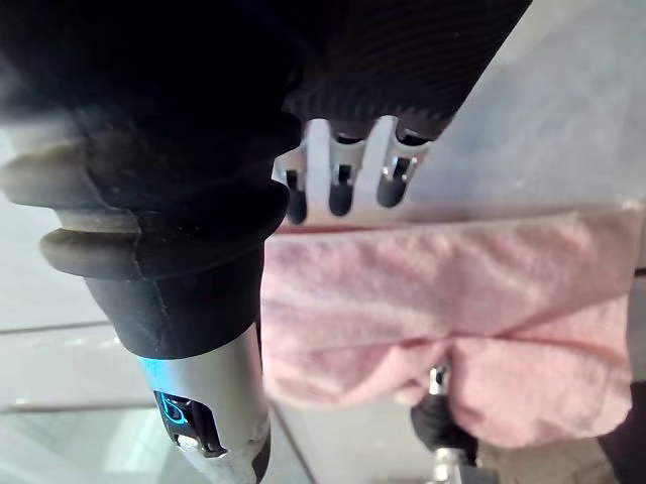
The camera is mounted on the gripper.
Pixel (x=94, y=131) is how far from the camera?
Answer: 4.4 centimeters
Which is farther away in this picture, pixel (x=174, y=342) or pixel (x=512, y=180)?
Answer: pixel (x=512, y=180)
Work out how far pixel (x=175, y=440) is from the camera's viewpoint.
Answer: 8.2 centimeters
